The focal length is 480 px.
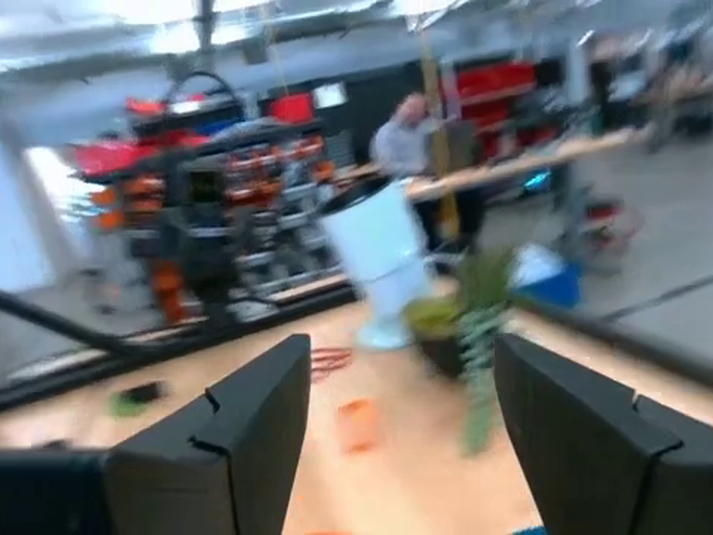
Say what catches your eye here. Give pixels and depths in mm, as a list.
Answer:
- person [406, 135]: 2823 mm

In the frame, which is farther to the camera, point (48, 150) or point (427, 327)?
point (48, 150)

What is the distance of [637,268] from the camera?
9.288 ft

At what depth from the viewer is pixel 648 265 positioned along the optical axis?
9.231ft

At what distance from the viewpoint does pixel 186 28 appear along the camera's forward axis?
4541 mm

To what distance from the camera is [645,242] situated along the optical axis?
317.3 centimetres

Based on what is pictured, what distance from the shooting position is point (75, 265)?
5013 mm

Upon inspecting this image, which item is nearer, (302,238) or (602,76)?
(302,238)

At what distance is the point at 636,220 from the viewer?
10.693 ft

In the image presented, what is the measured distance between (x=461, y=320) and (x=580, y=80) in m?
4.931

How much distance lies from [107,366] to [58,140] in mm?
4984

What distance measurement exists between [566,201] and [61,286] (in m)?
4.913

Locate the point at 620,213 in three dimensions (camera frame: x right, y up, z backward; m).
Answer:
(1.784, 0.366, -3.251)

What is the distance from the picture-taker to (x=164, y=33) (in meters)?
4.524

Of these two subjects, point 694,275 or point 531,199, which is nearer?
point 694,275

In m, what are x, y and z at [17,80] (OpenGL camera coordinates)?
(-3.232, 1.773, -4.523)

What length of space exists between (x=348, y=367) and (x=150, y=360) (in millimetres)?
333

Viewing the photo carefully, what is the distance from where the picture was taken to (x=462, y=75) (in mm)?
4928
